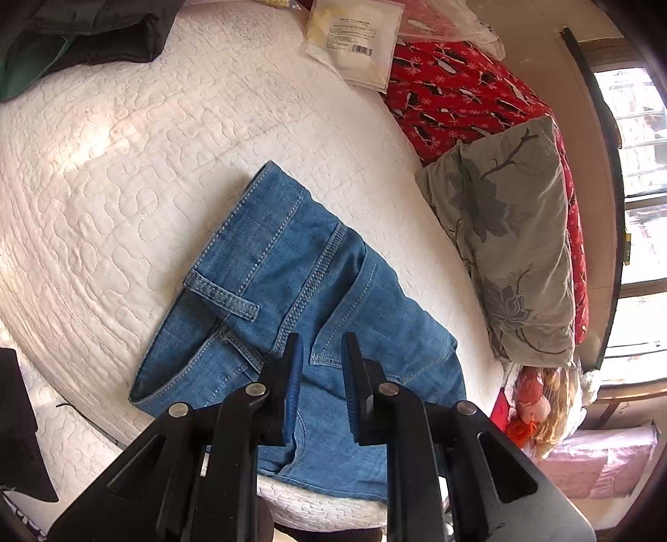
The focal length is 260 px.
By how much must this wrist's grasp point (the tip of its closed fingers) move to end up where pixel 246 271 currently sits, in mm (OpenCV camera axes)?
(-53, -36, 48)

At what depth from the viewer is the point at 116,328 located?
153 millimetres

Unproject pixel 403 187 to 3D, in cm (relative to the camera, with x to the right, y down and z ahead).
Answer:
(13.0, -13.6, 37.7)

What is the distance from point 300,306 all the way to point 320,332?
0.031 metres

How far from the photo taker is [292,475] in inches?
8.43

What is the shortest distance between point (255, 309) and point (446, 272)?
0.376 meters

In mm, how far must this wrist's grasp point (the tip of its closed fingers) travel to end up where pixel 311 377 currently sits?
105

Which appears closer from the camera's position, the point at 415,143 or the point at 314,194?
the point at 314,194

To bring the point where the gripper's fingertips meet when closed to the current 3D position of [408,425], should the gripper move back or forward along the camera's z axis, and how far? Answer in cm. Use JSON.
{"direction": "back", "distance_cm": 7.5}

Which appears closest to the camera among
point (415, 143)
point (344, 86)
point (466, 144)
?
point (344, 86)

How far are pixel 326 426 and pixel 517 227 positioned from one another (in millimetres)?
424

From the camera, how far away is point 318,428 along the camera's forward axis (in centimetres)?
23.3

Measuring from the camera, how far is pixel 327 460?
0.240 m

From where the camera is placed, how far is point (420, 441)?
50mm

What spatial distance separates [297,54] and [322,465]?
55.4 cm

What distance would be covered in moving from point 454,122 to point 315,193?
33.9 cm

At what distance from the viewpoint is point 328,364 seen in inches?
8.62

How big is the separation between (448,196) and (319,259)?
0.330 m

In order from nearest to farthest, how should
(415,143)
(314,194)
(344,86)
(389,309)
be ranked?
(389,309) → (314,194) → (344,86) → (415,143)

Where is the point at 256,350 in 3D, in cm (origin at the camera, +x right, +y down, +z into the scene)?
(-5.2, 6.2, 19.5)

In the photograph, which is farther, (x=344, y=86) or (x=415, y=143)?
(x=415, y=143)

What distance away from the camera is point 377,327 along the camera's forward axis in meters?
0.228

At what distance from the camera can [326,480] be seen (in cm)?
23.7

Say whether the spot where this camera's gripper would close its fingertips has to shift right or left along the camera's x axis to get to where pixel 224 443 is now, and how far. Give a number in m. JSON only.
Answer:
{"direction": "left", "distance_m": 0.023}

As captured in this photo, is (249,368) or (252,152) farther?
(252,152)

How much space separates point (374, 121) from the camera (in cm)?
35.9

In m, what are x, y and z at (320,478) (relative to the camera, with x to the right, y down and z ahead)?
(-0.001, 0.243, 0.232)
